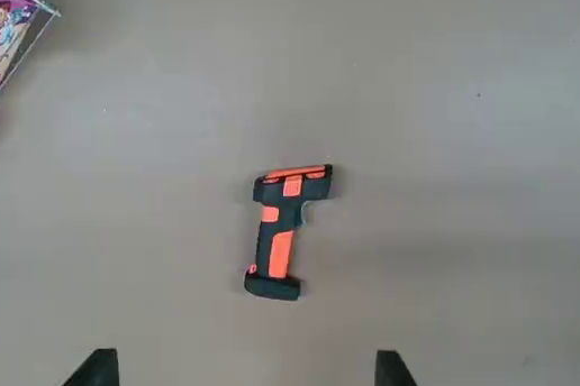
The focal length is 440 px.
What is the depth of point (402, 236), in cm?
61.8
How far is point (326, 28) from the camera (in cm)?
57.6
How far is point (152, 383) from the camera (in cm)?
66.4
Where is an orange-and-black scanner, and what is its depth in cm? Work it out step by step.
Position in the image: (287, 190)
Edge pixels: (278, 299), (294, 169)
Span in the image = √((294 − 278)² + (299 − 169)²) = 131 px
Real span ≈ 18.4 cm
Distance = focal length × real span ÷ span in the image = 440 × 18.4 ÷ 131 = 61.8 cm
